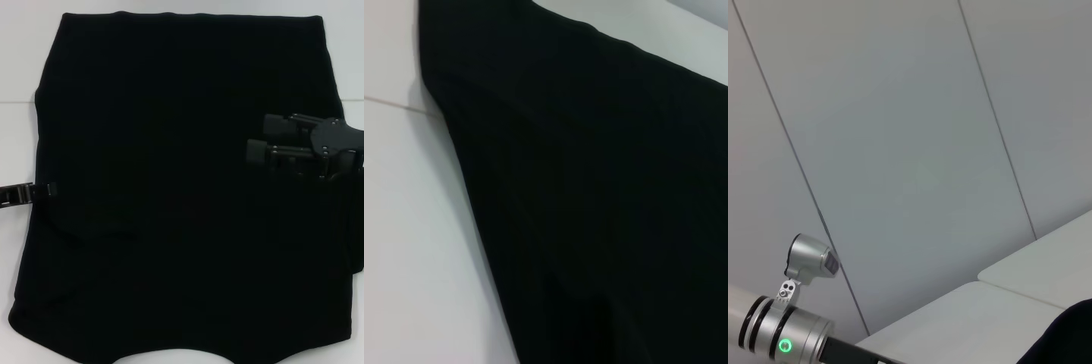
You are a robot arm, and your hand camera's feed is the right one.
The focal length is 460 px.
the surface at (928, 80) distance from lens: 33.9 in
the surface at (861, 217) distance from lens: 32.6 in
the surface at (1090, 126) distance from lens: 39.1 in
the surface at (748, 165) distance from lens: 29.7 in
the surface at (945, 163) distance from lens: 34.7 in
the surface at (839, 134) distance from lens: 31.7 in
